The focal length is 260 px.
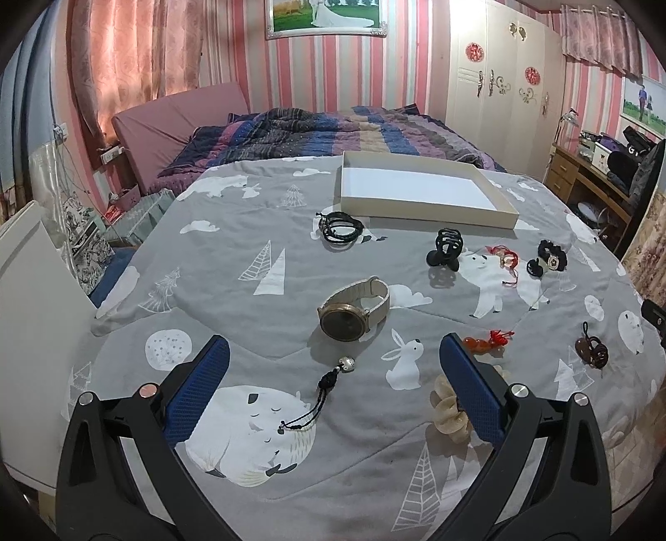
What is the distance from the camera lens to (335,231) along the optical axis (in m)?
0.374

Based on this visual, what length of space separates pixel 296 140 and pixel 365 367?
1590 millimetres

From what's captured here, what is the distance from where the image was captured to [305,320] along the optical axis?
0.263 meters

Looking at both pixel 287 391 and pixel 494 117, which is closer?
pixel 287 391

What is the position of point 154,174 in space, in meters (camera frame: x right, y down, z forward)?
(-1.139, -0.581, 1.275)

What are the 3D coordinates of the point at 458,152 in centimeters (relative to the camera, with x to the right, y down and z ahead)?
(72.6, -65.5, 126.0)

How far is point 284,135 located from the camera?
5.366 ft

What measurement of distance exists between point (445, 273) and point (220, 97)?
2.748 m

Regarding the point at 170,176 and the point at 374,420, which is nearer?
the point at 374,420

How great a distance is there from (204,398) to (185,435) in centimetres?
2.0

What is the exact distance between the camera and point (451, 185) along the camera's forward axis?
1.678 feet

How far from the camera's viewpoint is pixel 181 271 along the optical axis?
312mm

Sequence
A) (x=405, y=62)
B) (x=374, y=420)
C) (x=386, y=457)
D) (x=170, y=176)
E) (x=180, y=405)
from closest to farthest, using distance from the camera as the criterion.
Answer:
(x=180, y=405) < (x=386, y=457) < (x=374, y=420) < (x=170, y=176) < (x=405, y=62)

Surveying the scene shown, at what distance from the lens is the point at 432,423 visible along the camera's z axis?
0.175 metres

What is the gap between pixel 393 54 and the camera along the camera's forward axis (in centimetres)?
212.9

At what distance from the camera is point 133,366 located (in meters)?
0.202

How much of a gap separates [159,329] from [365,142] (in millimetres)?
1494

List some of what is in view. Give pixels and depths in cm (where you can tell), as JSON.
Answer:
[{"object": "black cord", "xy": [329, 383]}, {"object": "gold watch", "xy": [354, 310], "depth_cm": 22.6}, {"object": "white tray", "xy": [421, 192], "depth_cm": 47.8}, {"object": "cream scrunchie", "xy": [450, 410], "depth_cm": 17.0}, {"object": "striped quilt", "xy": [333, 129], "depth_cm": 167.3}, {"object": "grey printed bedspread", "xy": [217, 291], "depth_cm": 28.7}]
